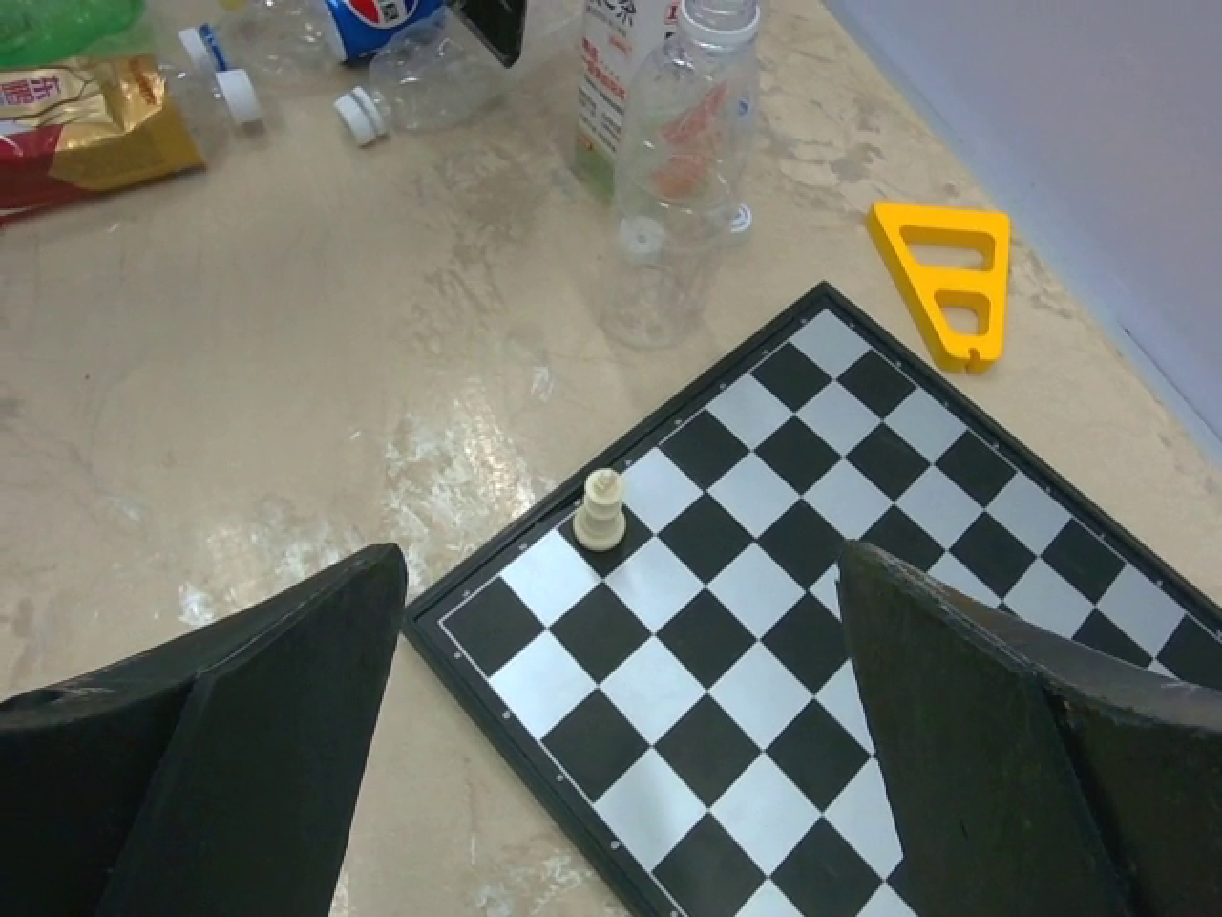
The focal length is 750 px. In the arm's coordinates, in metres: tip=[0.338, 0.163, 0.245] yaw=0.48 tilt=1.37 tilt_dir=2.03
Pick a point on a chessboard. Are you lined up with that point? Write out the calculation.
Chessboard: at (663, 686)
Going straight down, the gripper lands at: (579, 732)
Offset right in the picture: about 0.038 m
Offset up in the picture: about 0.021 m
Picture right, in the arm's axes = (cos(yaw), sin(yaw)) = (cos(0.48), sin(0.48)) = (0.887, 0.462)
Picture up, in the arm's axes = (-sin(yaw), cos(yaw)) = (-0.462, 0.887)
Move = offset right * picture right + offset up * picture up = 0.038 * (0.887, 0.462) + 0.021 * (-0.462, 0.887) = (0.024, 0.036) m
Target = tip + move = (0.338, 0.163) + (0.024, 0.036) = (0.362, 0.199) m
Length of the move = sqrt(0.024^2 + 0.036^2) = 0.043 m
Lined up (within 0.02 m)? 0.043 >= 0.02, so no
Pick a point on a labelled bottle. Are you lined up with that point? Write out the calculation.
Labelled bottle: at (690, 119)
Going straight down, the gripper lands at: (579, 732)
Offset right in the picture: about 0.034 m
Offset up in the picture: about 0.223 m
Picture right, in the arm's axes = (cos(yaw), sin(yaw)) = (cos(0.48), sin(0.48)) = (0.887, 0.462)
Picture up, in the arm's axes = (-sin(yaw), cos(yaw)) = (-0.462, 0.887)
Move = offset right * picture right + offset up * picture up = 0.034 * (0.887, 0.462) + 0.223 * (-0.462, 0.887) = (-0.073, 0.214) m
Target = tip + move = (0.338, 0.163) + (-0.073, 0.214) = (0.265, 0.377) m
Length of the move = sqrt((-0.073)^2 + 0.214^2) = 0.226 m
Lined up (within 0.02 m)? 0.226 >= 0.02, so no
